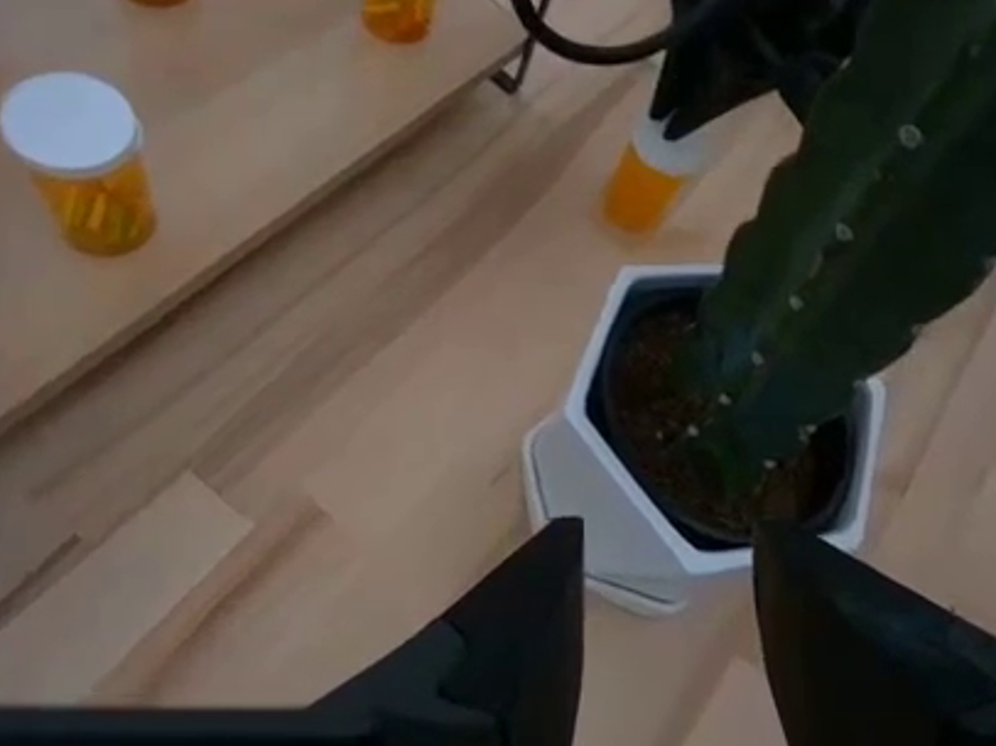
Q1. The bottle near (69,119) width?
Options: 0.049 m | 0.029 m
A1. 0.049 m

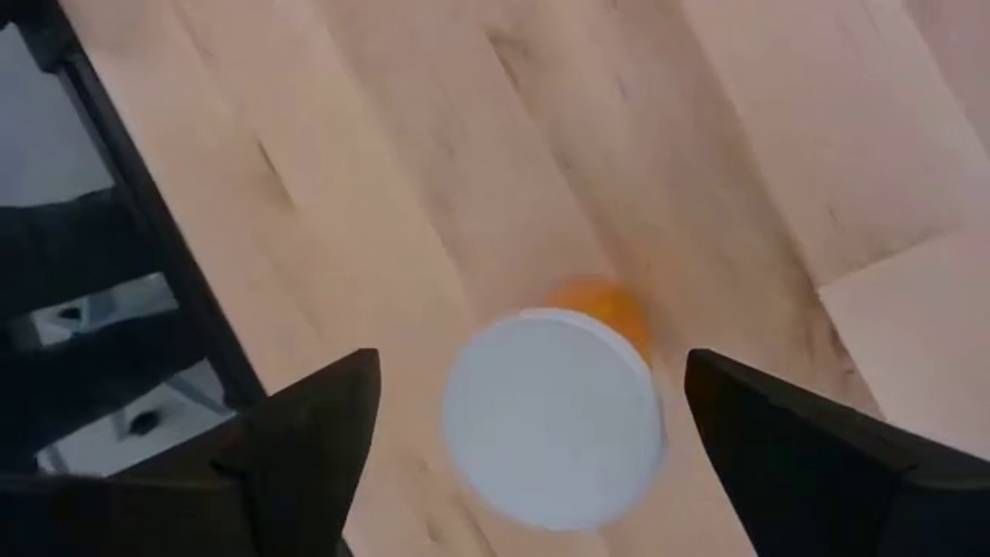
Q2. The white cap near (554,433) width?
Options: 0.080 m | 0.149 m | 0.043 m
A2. 0.043 m

